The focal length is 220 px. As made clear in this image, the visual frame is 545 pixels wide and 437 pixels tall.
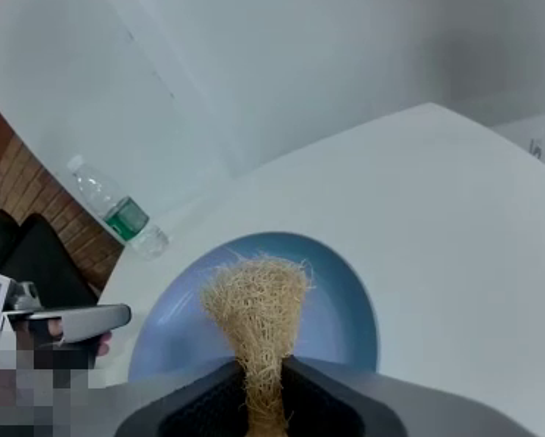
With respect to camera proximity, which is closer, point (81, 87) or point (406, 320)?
point (406, 320)

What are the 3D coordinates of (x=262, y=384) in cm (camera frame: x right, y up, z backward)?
(-0.4, -7.3, -8.3)

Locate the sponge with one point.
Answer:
(259, 302)

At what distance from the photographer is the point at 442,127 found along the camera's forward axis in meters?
0.33

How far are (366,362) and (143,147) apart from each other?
55.2cm

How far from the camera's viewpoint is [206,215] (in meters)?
0.45

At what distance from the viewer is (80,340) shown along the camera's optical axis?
15.7cm

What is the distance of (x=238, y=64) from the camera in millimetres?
482

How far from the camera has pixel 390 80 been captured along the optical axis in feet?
1.80

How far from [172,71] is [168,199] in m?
0.32

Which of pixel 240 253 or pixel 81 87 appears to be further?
pixel 81 87

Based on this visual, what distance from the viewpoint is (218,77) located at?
0.49 m

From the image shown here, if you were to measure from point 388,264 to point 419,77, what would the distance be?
66.1cm

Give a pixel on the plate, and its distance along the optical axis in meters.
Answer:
(338, 308), 0.173 meters

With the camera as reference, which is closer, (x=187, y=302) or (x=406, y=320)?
(x=406, y=320)

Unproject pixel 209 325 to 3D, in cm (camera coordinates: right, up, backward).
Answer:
(-7.1, -12.0, -22.5)

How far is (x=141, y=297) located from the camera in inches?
12.94

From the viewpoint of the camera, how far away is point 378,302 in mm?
175

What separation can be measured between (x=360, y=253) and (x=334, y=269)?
1.88 inches
